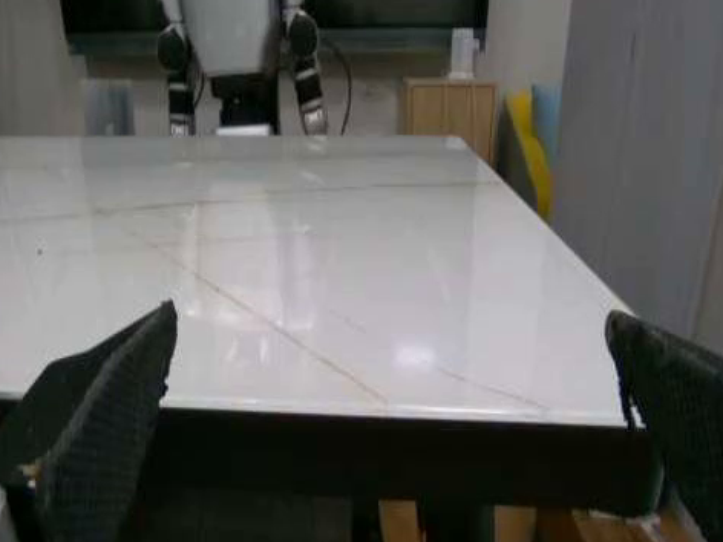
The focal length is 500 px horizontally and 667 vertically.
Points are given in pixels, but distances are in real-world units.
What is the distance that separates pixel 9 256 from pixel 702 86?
114.3cm

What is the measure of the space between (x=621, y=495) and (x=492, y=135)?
2.08 m

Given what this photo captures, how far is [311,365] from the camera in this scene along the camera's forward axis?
231 millimetres

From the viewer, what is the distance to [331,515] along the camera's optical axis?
1.11 meters

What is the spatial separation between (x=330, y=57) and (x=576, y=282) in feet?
6.95

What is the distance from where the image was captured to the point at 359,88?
2371 millimetres

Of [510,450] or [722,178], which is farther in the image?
[722,178]

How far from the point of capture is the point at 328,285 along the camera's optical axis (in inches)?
12.22

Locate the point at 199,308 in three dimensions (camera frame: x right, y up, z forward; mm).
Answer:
(-93, -16, 278)

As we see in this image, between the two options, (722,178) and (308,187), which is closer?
(308,187)

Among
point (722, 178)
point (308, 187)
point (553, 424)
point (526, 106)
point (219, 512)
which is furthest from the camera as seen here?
point (526, 106)

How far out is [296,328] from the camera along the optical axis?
0.856 feet

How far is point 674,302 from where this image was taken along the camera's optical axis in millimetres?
1042

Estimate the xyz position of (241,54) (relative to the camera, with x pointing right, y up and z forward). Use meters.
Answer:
(-0.240, 0.322, 0.985)

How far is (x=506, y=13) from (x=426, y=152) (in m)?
1.80

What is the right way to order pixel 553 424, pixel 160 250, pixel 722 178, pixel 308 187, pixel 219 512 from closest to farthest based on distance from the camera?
pixel 553 424
pixel 160 250
pixel 308 187
pixel 722 178
pixel 219 512

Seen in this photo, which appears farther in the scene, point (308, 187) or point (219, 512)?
point (219, 512)

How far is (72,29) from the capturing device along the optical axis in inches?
88.80

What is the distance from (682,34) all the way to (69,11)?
2.38 metres

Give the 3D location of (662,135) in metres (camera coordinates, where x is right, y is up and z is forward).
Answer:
(0.649, 0.218, 1.107)

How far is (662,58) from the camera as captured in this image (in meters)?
1.12

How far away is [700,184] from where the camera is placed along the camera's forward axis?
3.221 ft

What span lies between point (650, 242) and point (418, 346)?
108.3 cm
